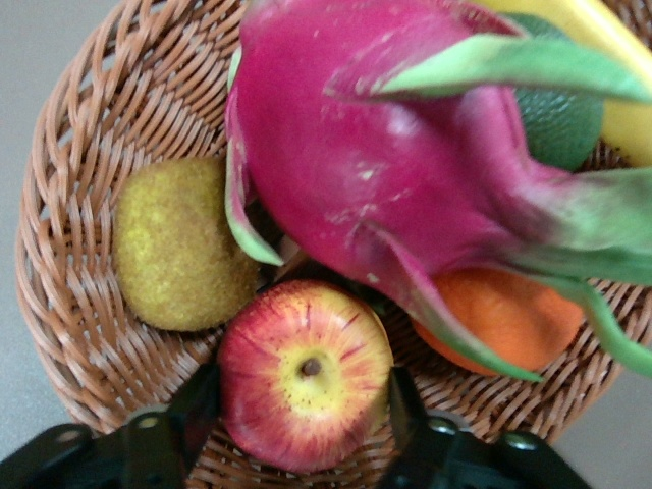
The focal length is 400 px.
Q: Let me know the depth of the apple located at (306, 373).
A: Close to 14.4 cm.
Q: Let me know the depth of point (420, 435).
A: Close to 10.9 cm.
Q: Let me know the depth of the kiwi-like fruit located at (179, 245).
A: Close to 13.7 cm.
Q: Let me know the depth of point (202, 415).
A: Close to 13.4 cm.
